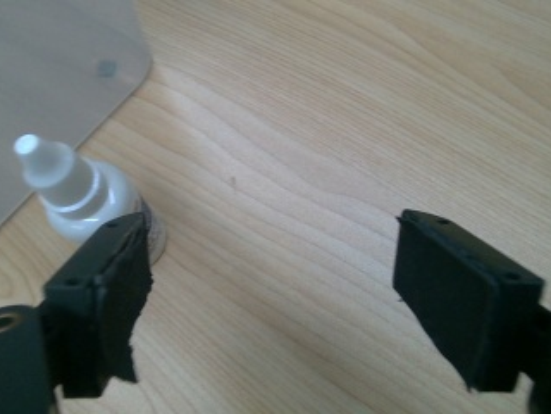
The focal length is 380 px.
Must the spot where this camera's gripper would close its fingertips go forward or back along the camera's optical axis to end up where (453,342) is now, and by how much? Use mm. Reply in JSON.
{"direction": "back", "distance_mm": 34}

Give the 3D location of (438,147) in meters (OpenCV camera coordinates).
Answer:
(0.079, -0.029, 0.190)

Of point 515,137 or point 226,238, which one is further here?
point 515,137

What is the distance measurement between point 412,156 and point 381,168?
17 mm

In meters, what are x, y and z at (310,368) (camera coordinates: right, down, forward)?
(0.014, 0.064, 0.150)

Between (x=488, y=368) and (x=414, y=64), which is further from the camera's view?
(x=414, y=64)

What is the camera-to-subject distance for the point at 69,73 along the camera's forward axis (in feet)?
0.69

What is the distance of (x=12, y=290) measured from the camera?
0.16 meters

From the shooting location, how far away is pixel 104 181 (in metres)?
0.12

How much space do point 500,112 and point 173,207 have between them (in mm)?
170

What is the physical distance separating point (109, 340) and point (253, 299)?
98 millimetres

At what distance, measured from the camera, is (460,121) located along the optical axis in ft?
0.64

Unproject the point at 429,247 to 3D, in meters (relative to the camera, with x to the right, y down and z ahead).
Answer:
(0.034, 0.009, 0.086)

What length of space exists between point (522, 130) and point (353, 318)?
0.13m

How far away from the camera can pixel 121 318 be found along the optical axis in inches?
2.82

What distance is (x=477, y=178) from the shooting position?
7.20 inches

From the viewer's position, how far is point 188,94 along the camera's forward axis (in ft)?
0.67

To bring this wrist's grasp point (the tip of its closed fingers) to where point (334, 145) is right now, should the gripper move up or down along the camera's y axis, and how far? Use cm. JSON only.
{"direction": "up", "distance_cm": 3.7}

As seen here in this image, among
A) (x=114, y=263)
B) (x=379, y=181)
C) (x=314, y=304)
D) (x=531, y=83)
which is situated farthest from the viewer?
(x=531, y=83)

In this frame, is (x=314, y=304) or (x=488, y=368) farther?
(x=314, y=304)

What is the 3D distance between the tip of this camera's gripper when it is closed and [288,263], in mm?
57

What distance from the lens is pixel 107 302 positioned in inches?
2.56

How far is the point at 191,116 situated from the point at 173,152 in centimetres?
2.4

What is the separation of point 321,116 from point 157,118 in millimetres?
87

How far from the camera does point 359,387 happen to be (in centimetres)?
14.8

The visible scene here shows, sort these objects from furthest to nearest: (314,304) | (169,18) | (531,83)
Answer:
1. (169,18)
2. (531,83)
3. (314,304)

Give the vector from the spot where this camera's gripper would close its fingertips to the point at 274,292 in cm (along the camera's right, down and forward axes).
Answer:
(0.1, 3.0, 4.9)
